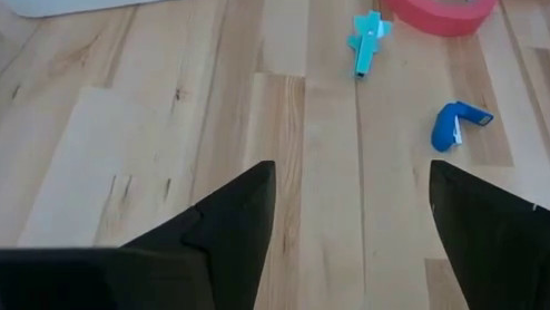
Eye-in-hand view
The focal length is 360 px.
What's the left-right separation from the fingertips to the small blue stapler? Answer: 9.5 cm to the right
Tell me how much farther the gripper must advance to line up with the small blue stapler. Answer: 17.4 cm
